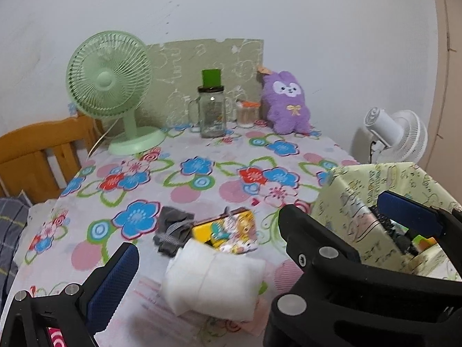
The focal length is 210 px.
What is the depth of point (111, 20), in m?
0.44
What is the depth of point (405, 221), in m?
0.11
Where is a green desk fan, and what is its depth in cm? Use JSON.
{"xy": [109, 77], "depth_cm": 36.3}
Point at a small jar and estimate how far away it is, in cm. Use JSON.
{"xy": [247, 109], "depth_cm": 60.2}
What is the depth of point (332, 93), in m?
0.69
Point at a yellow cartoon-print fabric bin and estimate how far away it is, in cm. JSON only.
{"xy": [364, 178], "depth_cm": 24.4}
